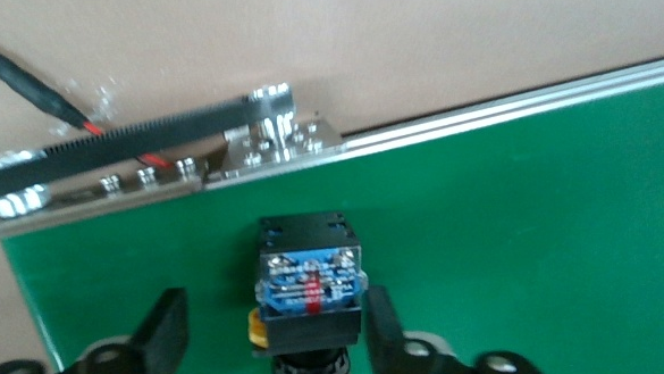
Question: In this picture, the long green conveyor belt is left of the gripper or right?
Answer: The answer is right.

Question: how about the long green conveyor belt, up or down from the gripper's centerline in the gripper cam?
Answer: Needs to go up.

